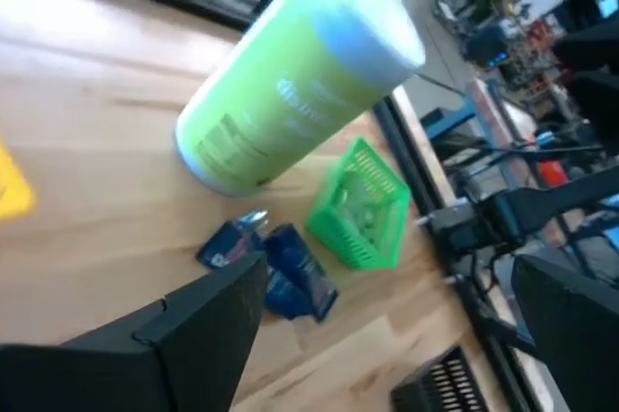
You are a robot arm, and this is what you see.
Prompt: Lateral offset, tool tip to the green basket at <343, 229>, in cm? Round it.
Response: left 2 cm

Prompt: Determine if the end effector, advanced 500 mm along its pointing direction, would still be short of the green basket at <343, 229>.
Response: no

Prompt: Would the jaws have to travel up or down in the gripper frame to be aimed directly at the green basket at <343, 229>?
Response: down

